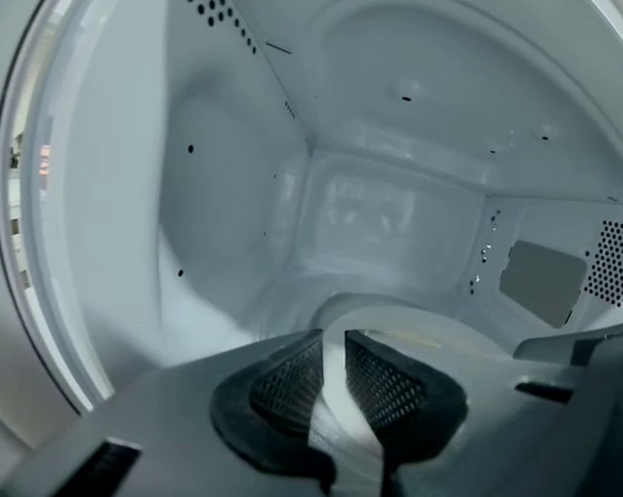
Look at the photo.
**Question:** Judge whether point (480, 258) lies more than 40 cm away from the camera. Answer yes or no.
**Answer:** No.

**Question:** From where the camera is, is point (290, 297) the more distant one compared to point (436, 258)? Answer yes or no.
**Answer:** No.

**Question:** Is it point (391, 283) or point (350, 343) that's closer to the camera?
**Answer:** point (350, 343)

